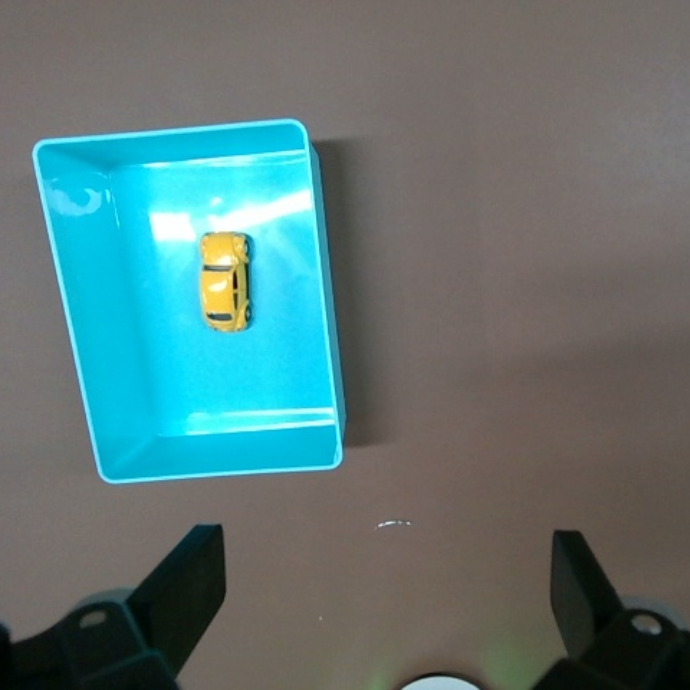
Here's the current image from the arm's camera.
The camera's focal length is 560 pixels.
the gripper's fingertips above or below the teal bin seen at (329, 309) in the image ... below
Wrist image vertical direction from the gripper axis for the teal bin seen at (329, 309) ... up
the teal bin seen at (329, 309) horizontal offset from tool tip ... 0.083 m left
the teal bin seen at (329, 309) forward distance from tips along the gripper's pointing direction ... 0.392 m
